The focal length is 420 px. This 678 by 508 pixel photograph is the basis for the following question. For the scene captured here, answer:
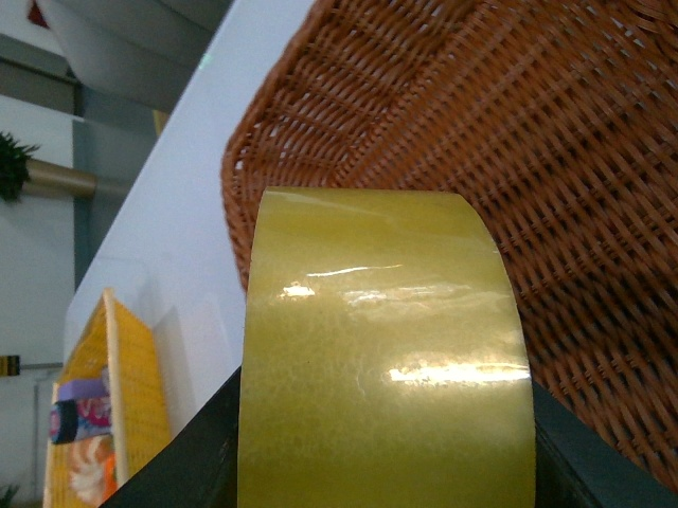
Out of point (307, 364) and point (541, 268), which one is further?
point (541, 268)

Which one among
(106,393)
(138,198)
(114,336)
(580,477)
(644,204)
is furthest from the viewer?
(138,198)

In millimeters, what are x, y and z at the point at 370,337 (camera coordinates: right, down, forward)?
(5, 13, 72)

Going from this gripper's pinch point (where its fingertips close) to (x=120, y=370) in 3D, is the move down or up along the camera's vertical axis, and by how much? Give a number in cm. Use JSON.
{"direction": "down", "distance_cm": 8.8}

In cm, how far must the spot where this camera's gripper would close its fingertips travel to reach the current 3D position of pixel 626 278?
11.3

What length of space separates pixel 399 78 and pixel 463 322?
0.199m

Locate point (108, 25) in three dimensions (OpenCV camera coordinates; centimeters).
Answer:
(-54.7, -55.4, 99.2)

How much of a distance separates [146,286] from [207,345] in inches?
7.09

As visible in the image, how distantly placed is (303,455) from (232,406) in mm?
15

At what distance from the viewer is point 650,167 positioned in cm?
15.2

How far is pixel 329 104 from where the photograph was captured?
25.0 cm

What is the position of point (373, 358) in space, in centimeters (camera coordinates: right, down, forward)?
(0.6, 1.7, 7.1)

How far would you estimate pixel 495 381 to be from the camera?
0.071 metres

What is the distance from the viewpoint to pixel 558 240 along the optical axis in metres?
0.174

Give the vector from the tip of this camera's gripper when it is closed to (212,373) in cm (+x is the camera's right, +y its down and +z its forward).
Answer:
(-12.6, 8.5, 29.3)

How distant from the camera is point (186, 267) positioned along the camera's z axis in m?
0.459

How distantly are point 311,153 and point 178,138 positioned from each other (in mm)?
321

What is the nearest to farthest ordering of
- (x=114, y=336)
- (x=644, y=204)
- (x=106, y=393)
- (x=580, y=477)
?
1. (x=580, y=477)
2. (x=644, y=204)
3. (x=114, y=336)
4. (x=106, y=393)

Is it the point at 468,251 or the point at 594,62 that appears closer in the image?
the point at 468,251

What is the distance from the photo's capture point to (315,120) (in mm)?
256

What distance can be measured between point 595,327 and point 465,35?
154 millimetres

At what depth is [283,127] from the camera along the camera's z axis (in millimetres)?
259

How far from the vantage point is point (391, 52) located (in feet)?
0.746

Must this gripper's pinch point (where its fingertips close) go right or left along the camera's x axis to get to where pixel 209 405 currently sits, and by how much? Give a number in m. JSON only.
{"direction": "left", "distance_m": 0.030}

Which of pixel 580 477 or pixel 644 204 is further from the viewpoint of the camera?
pixel 644 204

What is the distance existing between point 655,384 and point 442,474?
121 mm

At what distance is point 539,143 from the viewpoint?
183 mm
